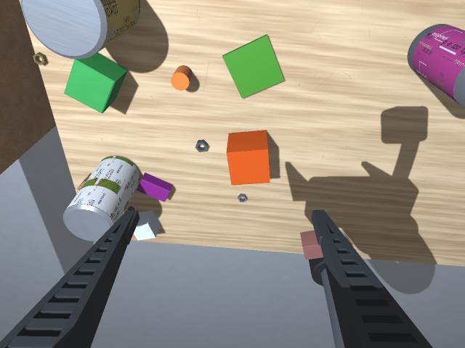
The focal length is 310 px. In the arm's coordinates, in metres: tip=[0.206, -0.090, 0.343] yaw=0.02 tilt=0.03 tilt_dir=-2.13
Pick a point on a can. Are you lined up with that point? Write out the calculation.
Can: at (80, 24)
Going straight down, the gripper lands at: (240, 52)
Error right in the image ≈ -0.137 m
Error up in the image ≈ 0.052 m
Image right, in the arm's axes = (cos(yaw), sin(yaw)) = (cos(0.02), sin(0.02)) = (1.000, 0.020)
Image up, in the arm's axes = (-sin(yaw), cos(yaw)) = (-0.020, 1.000)
Move = error right * image right + error up * image up = -0.137 * (1.000, 0.020) + 0.052 * (-0.020, 1.000) = (-0.138, 0.049) m
New position = tip + move = (0.206, -0.090) + (-0.138, 0.049) = (0.068, -0.041) m
Distance to move = sqrt((-0.138)^2 + 0.049^2) = 0.146 m
Lined up (within 0.02 m)? 0.146 >= 0.02, so no
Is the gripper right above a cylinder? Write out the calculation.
Cylinder: at (182, 77)
Going straight down, the gripper lands at: (240, 52)
Error right in the image ≈ -0.070 m
Error up in the image ≈ -0.023 m
Image right, in the arm's axes = (cos(yaw), sin(yaw)) = (cos(0.02), sin(0.02)) = (1.000, 0.020)
Image up, in the arm's axes = (-sin(yaw), cos(yaw)) = (-0.020, 1.000)
Move = error right * image right + error up * image up = -0.070 * (1.000, 0.020) + (-0.023) * (-0.020, 1.000) = (-0.070, -0.024) m
New position = tip + move = (0.206, -0.090) + (-0.070, -0.024) = (0.136, -0.114) m
Distance to move = sqrt((-0.070)^2 + (-0.024)^2) = 0.074 m
Lined up (within 0.02 m)? 0.074 >= 0.02, so no
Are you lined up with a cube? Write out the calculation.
Cube: at (95, 81)
Going straight down, the gripper lands at: (240, 52)
Error right in the image ≈ -0.169 m
Error up in the image ≈ -0.020 m
Image right, in the arm's axes = (cos(yaw), sin(yaw)) = (cos(0.02), sin(0.02)) = (1.000, 0.020)
Image up, in the arm's axes = (-sin(yaw), cos(yaw)) = (-0.020, 1.000)
Move = error right * image right + error up * image up = -0.169 * (1.000, 0.020) + (-0.020) * (-0.020, 1.000) = (-0.169, -0.023) m
New position = tip + move = (0.206, -0.090) + (-0.169, -0.023) = (0.037, -0.113) m
Distance to move = sqrt((-0.169)^2 + (-0.023)^2) = 0.171 m
Lined up (within 0.02 m)? 0.171 >= 0.02, so no
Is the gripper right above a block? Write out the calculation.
Block: at (248, 157)
Going straight down, the gripper lands at: (240, 52)
Error right in the image ≈ 0.010 m
Error up in the image ≈ -0.121 m
Image right, in the arm's axes = (cos(yaw), sin(yaw)) = (cos(0.02), sin(0.02)) = (1.000, 0.020)
Image up, in the arm's axes = (-sin(yaw), cos(yaw)) = (-0.020, 1.000)
Move = error right * image right + error up * image up = 0.010 * (1.000, 0.020) + (-0.121) * (-0.020, 1.000) = (0.012, -0.121) m
New position = tip + move = (0.206, -0.090) + (0.012, -0.121) = (0.218, -0.211) m
Distance to move = sqrt(0.012^2 + (-0.121)^2) = 0.122 m
Lined up (within 0.02 m)? 0.122 >= 0.02, so no
